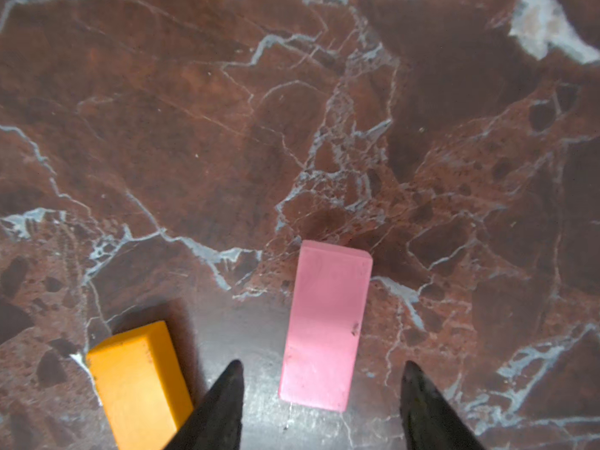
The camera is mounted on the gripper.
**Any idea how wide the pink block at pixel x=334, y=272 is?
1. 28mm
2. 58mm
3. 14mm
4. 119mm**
1. 28mm

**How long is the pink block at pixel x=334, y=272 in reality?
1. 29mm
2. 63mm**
2. 63mm

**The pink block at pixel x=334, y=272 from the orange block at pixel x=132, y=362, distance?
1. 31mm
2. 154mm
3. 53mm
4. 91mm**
4. 91mm

